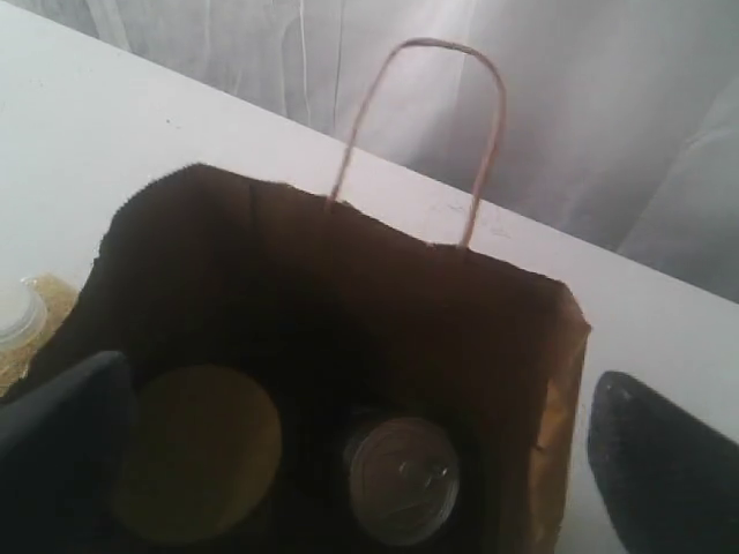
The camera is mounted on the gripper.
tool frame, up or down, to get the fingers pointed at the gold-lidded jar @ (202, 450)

down

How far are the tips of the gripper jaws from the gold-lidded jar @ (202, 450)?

around 192 millimetres

